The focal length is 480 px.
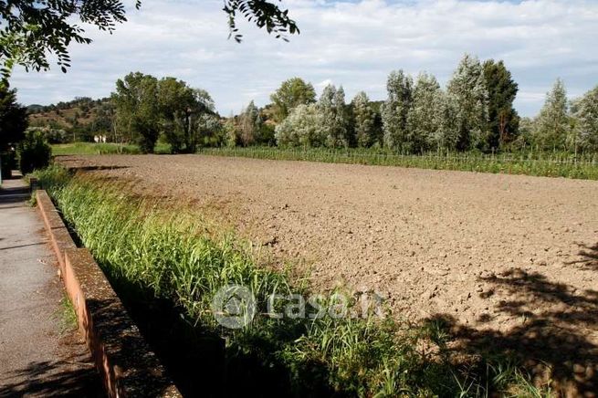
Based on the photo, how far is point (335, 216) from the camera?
1105 centimetres

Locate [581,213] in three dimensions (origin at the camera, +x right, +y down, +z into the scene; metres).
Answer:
(7.08, 0.36, 12.02)

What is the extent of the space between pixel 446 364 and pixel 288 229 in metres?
5.26

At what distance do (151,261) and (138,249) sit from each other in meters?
0.48

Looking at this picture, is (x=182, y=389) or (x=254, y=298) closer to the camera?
(x=182, y=389)

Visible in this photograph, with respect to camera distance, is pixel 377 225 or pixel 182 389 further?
pixel 377 225

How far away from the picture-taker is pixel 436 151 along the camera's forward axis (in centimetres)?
3772

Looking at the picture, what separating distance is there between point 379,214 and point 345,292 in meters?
6.07

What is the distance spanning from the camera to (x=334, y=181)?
21.6m

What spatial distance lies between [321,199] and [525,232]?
630cm

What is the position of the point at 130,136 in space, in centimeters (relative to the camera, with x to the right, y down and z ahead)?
(-2343, -867, 6638)

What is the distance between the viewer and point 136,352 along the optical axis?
3.09 metres

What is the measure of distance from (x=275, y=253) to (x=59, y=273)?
3.12 meters

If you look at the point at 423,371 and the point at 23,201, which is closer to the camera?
the point at 423,371

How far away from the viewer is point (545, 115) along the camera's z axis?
130 ft

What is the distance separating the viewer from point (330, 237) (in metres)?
8.77

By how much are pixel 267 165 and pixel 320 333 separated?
32.6 metres

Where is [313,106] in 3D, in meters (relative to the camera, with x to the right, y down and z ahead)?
(1.97, -12.53, 64.69)

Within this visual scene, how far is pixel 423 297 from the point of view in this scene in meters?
6.17

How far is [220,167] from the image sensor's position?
34.6 m

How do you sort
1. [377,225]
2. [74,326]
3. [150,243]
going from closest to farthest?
[74,326] → [150,243] → [377,225]

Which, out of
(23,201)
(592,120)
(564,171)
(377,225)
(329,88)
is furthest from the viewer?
(329,88)

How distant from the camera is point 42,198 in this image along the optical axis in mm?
10492
